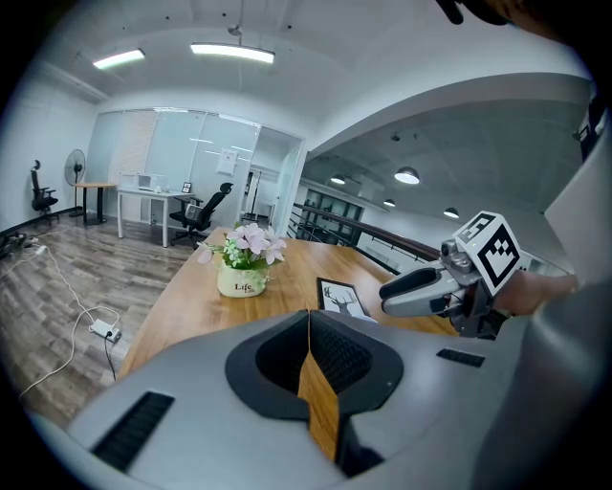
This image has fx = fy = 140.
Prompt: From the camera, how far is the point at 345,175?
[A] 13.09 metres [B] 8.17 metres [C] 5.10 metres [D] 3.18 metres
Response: C

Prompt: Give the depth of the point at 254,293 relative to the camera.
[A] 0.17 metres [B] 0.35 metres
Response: B

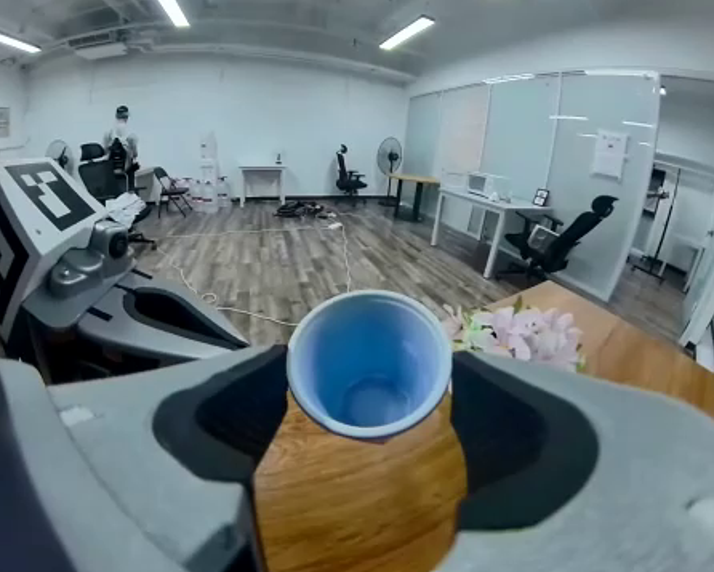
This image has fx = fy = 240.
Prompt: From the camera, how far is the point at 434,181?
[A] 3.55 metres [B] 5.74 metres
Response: A

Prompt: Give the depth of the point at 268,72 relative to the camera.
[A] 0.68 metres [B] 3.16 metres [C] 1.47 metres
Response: B

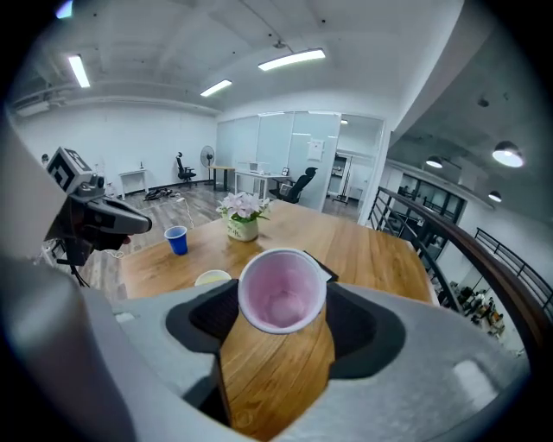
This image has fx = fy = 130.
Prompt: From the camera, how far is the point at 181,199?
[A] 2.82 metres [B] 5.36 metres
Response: A

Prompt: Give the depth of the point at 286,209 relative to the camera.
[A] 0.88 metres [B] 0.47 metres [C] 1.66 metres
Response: A

